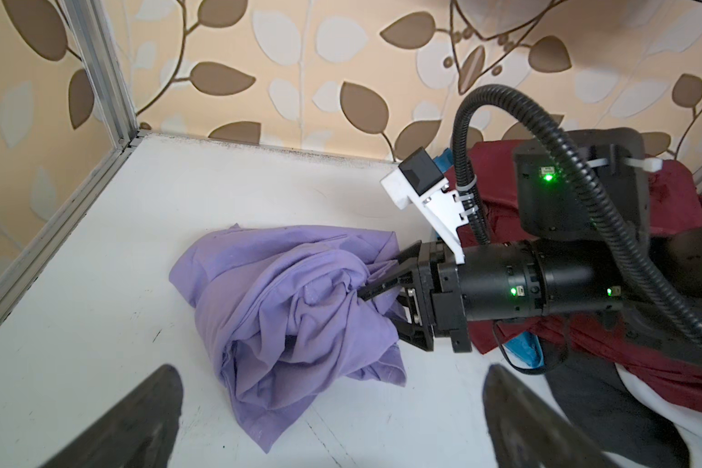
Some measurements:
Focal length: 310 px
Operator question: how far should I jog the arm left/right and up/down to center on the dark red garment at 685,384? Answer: It needs 12.7 inches to the right and 6.8 inches down.
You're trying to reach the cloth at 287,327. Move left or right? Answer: Should be left.
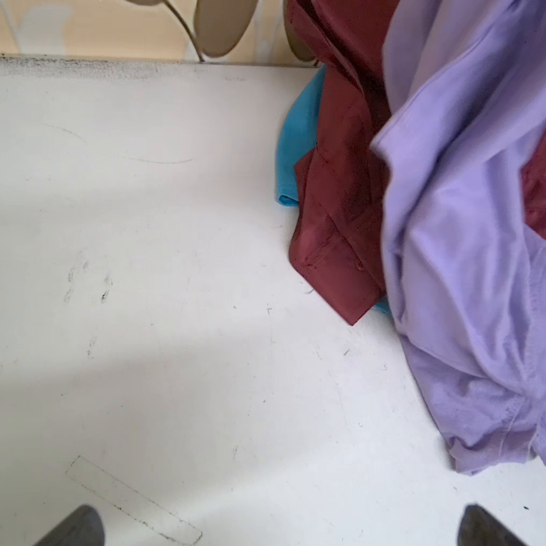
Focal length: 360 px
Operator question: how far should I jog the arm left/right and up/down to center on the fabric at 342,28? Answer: It needs 2.4 inches to the right and 6.4 inches up.
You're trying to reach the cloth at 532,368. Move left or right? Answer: Should be right.
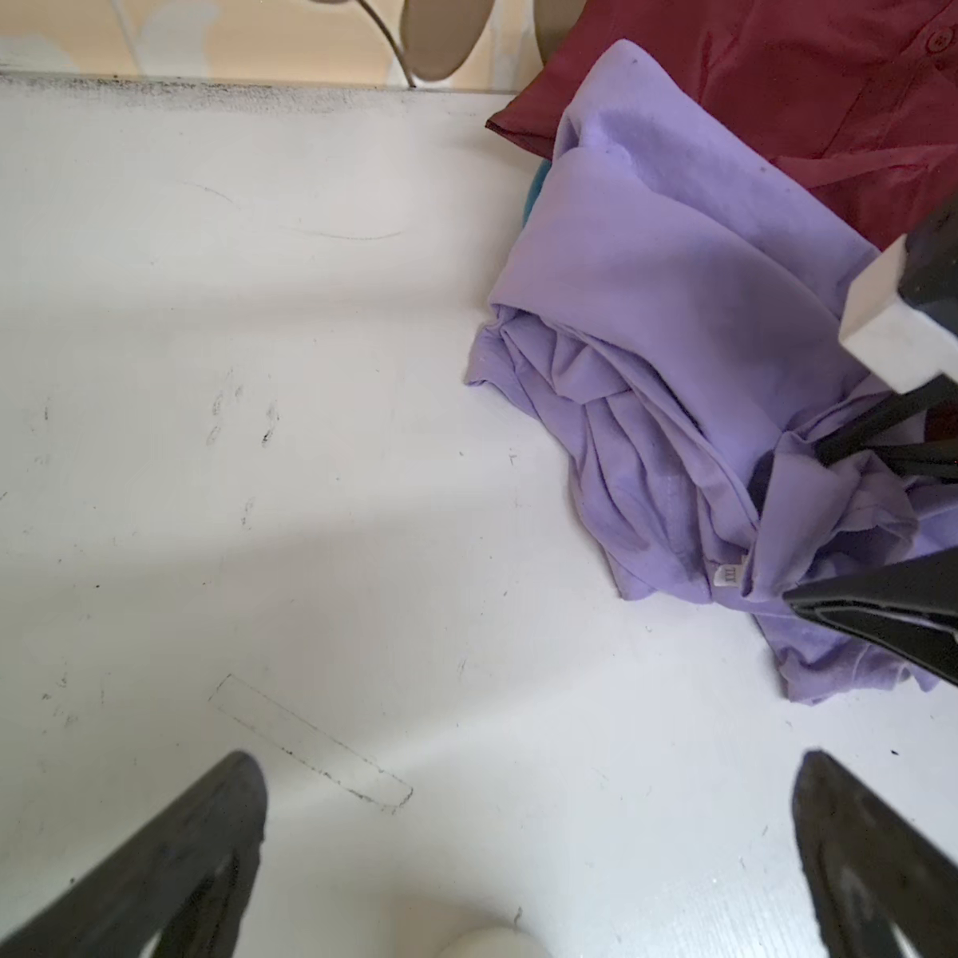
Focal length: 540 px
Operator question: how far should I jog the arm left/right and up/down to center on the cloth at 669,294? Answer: It needs 2.7 inches to the right and 1.8 inches up.
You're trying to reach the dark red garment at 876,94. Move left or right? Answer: Should be right.
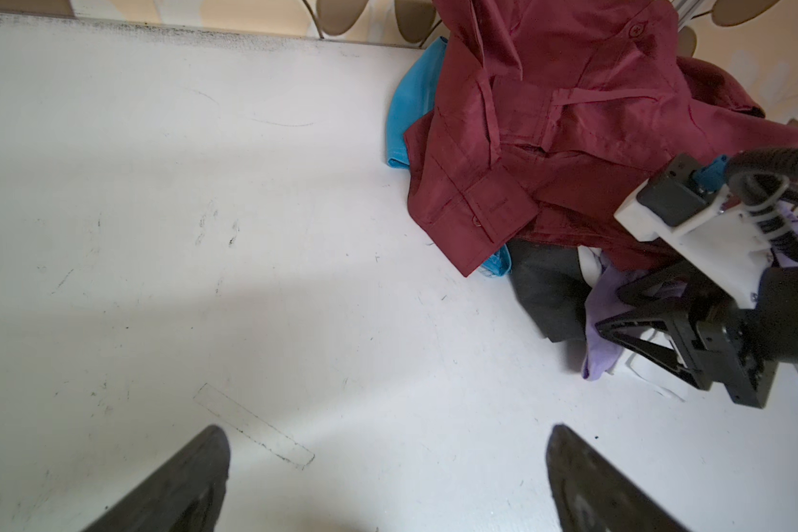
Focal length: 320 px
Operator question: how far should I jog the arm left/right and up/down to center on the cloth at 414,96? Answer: It needs 1.4 inches to the right and 3.1 inches up.
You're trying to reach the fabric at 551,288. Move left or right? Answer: Should be right.
